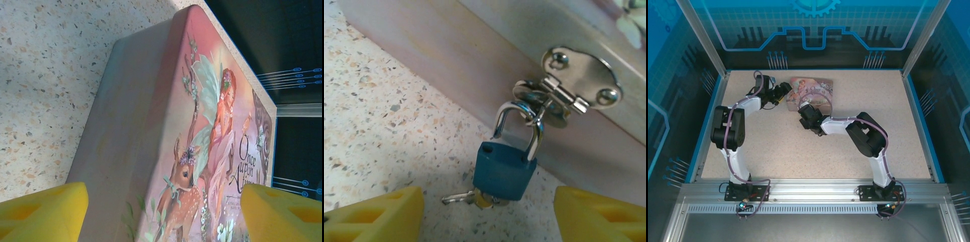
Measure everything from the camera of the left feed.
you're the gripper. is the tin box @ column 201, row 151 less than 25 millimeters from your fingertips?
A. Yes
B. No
B
